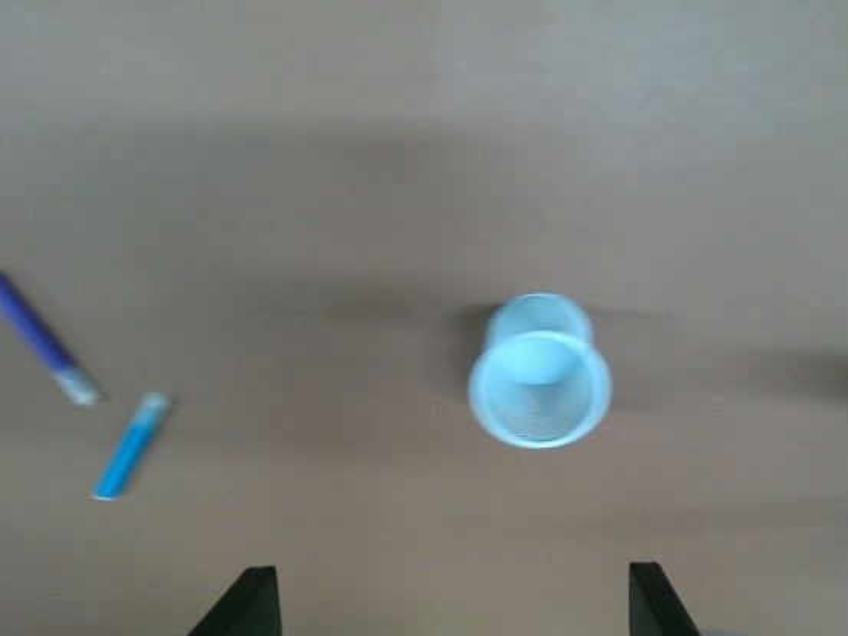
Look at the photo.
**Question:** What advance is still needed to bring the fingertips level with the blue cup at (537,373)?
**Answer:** 33.5 centimetres from the fingertips.

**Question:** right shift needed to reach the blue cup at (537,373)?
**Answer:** yep

